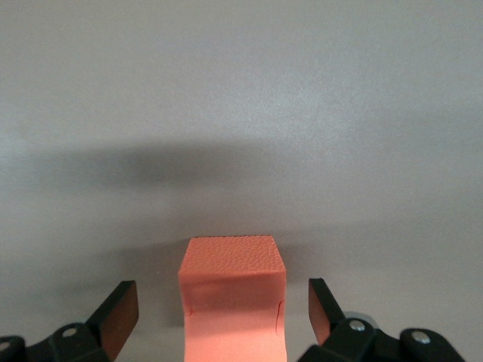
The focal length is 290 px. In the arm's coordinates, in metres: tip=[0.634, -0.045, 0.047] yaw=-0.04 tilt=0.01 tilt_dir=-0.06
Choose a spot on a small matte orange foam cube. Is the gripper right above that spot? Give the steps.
Small matte orange foam cube: at (232, 275)
Where the gripper would land: (224, 288)
Gap right in the picture ~ 0.006 m
Gap up in the picture ~ 0.012 m
Picture right, in the arm's axes = (cos(yaw), sin(yaw)) = (cos(-0.04), sin(-0.04)) = (0.999, -0.040)
Picture up, in the arm's axes = (-sin(yaw), cos(yaw)) = (0.040, 0.999)
Move = gap right * picture right + gap up * picture up = 0.006 * (0.999, -0.040) + 0.012 * (0.040, 0.999) = (0.006, 0.012) m
New position = tip + move = (0.634, -0.045) + (0.006, 0.012) = (0.640, -0.033) m
Length of the move = sqrt(0.006**2 + 0.012**2) = 0.013 m
Lined up (within 0.02 m)? 0.013 < 0.02, so yes
